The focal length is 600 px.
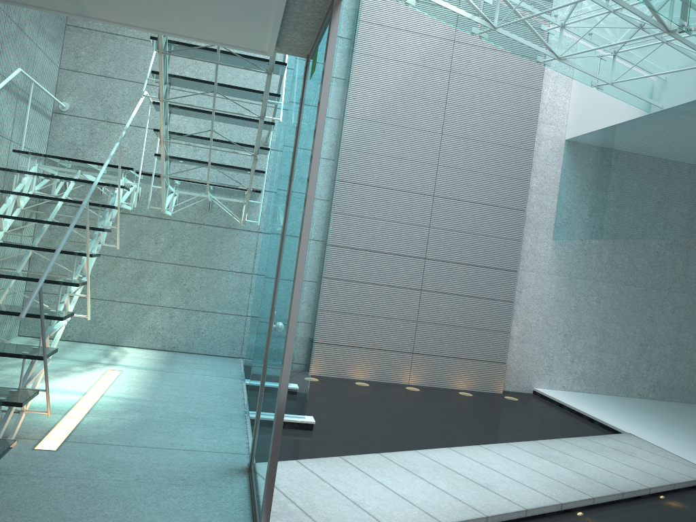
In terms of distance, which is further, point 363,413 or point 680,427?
point 680,427

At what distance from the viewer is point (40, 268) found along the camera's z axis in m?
5.38

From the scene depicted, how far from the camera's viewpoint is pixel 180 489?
2578 millimetres

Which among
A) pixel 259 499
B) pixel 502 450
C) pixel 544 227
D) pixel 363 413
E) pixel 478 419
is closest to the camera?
pixel 259 499

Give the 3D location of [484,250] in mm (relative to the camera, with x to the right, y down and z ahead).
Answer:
(1363, 104, 6027)

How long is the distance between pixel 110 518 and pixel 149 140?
3979 mm

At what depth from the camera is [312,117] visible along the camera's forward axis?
93.5 inches

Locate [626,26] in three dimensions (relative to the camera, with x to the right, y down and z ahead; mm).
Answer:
(1903, -1462, 4118)

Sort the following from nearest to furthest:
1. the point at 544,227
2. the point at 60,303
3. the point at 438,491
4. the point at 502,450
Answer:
1. the point at 438,491
2. the point at 60,303
3. the point at 502,450
4. the point at 544,227

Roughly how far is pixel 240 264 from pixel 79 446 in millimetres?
2926

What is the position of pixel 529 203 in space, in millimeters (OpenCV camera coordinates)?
(1911, -384, 6332)

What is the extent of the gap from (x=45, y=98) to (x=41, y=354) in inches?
123

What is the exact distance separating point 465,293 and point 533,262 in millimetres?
904

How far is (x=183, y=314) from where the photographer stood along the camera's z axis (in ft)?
18.5

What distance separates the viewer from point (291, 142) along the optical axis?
327 centimetres

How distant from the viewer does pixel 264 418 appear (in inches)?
102

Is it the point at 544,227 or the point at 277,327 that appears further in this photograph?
the point at 544,227

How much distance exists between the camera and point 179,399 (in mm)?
4003

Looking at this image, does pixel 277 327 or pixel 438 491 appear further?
pixel 438 491

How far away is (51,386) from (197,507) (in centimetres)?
197

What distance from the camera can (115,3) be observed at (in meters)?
2.52

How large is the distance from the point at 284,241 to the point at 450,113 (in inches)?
143

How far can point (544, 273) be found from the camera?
251 inches
